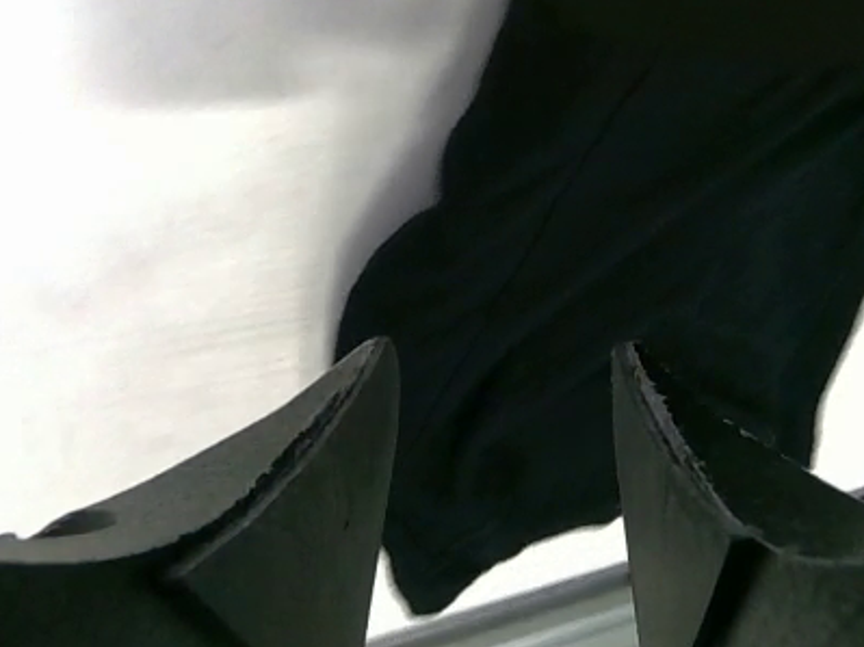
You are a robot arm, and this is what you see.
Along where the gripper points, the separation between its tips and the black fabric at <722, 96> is four inches.
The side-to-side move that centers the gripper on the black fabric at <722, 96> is two inches right.
